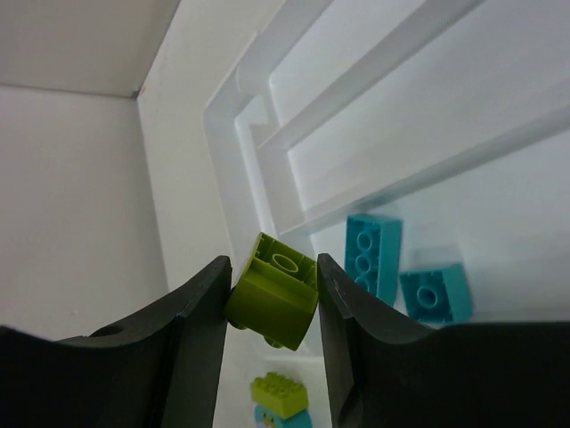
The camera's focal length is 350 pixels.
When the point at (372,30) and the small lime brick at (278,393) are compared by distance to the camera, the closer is the point at (372,30).
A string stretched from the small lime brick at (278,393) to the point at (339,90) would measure 28.9cm.
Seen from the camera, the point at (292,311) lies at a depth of 12.7cm.
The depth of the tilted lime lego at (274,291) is 12.9cm.
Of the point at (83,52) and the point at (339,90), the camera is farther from the point at (83,52).
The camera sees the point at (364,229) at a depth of 24.0cm.
